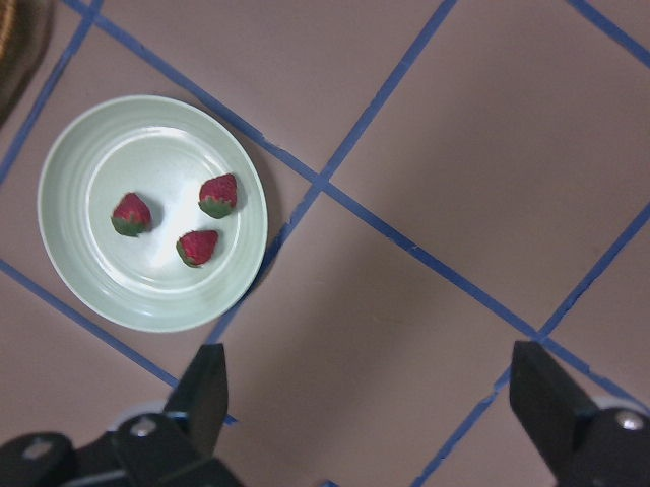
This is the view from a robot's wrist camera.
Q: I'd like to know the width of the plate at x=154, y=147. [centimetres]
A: 19.8 cm
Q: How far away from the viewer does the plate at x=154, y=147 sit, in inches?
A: 16.2 in
